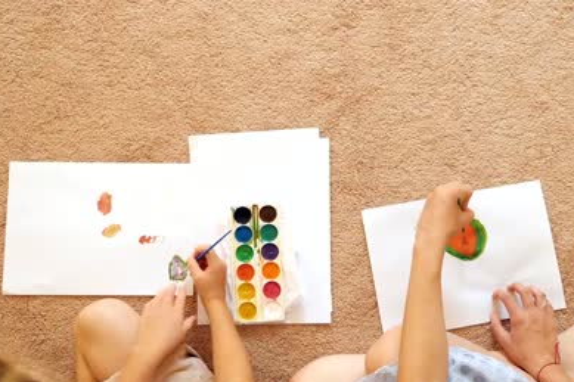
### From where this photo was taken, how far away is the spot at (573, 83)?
182.6 centimeters

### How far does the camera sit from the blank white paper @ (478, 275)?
178.9 centimeters

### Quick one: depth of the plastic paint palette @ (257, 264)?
176.6 centimeters

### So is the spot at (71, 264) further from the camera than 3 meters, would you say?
no

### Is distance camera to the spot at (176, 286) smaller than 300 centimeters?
yes

